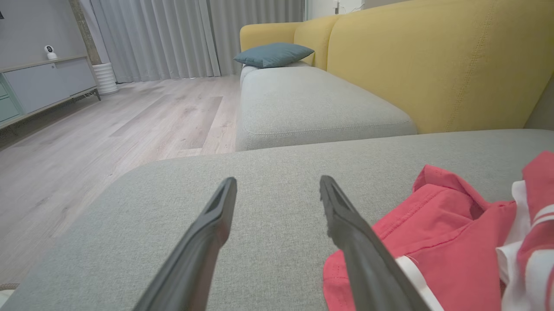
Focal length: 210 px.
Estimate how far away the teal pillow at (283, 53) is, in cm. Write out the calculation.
Actual size ≈ 64.1 cm
Endpoints: (235, 60), (313, 50)
Size in the image = √((313 − 235)² + (60 − 50)²) = 79 px
Distance = focal length × actual size / size in the image = 210 × 64.1 / 79 = 170.4 cm
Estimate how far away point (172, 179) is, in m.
0.360
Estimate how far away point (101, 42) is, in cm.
301.8
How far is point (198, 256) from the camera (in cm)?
6.6
